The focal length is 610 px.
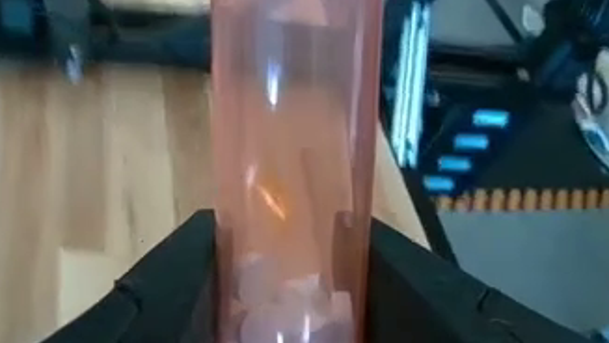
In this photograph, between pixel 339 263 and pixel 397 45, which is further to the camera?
pixel 397 45

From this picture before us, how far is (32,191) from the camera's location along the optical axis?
1.461 feet

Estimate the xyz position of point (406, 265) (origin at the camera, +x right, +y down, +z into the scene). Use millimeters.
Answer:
(14, 13, 85)

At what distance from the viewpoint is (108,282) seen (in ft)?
1.392

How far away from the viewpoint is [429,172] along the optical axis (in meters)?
0.791

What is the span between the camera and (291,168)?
0.085 m

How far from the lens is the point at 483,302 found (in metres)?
0.075

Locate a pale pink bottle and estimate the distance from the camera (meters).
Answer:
(291, 159), 0.085 meters

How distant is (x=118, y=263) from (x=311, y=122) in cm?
38.4

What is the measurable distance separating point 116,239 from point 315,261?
389mm

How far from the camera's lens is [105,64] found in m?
0.553

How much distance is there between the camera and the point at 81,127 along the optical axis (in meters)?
0.498

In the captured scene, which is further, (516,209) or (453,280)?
(516,209)

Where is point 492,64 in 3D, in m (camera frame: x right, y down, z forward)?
(0.220, -0.128, 0.736)

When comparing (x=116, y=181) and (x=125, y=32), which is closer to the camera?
(x=116, y=181)

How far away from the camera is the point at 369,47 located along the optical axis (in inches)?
3.37

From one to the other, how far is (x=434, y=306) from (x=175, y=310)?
1.18 inches
